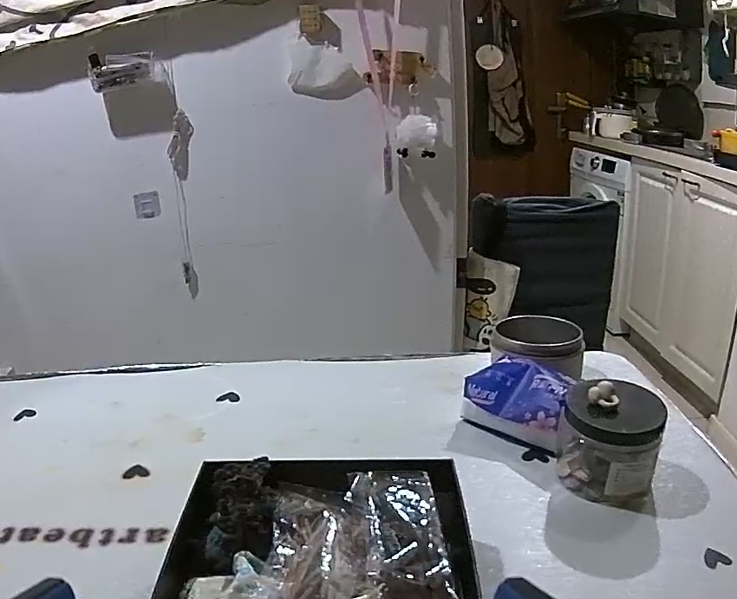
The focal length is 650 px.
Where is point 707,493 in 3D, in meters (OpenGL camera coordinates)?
(0.335, -0.170, -0.546)

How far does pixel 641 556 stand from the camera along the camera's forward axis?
18.44 inches

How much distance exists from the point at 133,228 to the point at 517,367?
1.01 m

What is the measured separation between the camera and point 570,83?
11.034 feet

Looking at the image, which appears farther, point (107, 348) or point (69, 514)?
point (107, 348)

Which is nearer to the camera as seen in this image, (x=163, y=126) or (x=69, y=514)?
(x=69, y=514)

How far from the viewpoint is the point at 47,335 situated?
1425 mm

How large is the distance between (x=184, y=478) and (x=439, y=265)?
97.1 cm

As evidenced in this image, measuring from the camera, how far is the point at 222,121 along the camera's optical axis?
1.32 metres

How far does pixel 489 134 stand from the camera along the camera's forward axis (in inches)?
134.85

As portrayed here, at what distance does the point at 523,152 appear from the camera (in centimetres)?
345.8

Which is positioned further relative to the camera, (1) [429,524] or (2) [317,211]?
(2) [317,211]

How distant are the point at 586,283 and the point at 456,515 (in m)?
1.24

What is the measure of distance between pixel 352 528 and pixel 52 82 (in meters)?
1.25

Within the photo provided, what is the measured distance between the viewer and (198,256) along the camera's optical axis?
140.8 centimetres

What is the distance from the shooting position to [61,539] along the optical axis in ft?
1.60

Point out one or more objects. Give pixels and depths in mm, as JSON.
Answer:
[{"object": "round tin", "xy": [536, 341], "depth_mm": 775}, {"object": "blue tissue pack", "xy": [515, 398], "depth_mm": 641}, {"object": "worktop", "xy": [68, 480], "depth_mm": 576}, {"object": "black lid", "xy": [626, 412], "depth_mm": 543}]

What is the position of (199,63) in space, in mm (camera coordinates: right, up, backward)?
(-338, 514, -1280)
